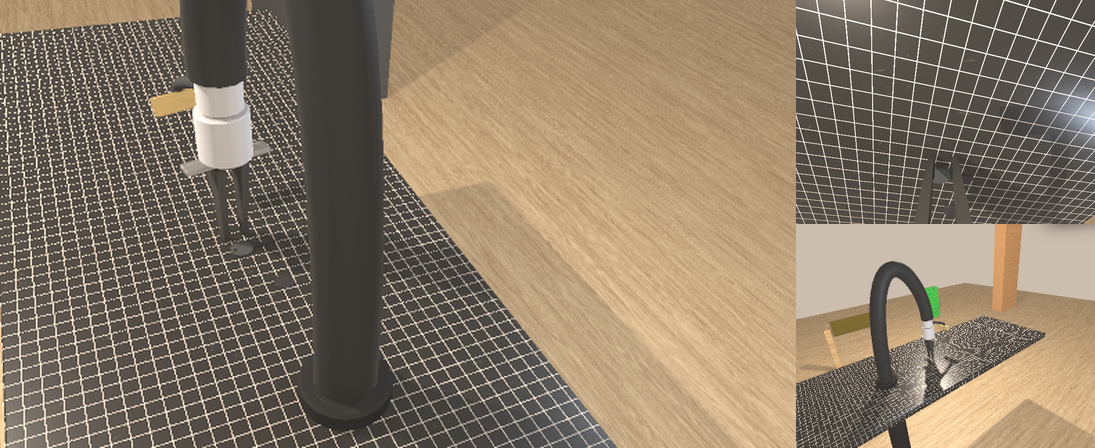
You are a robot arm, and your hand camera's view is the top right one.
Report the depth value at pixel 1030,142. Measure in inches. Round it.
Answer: 6
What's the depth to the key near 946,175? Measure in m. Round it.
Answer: 0.16
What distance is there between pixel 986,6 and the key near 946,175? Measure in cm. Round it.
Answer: 16
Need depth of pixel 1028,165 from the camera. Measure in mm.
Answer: 162
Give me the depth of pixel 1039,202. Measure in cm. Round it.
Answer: 20
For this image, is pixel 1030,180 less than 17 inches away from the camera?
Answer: yes
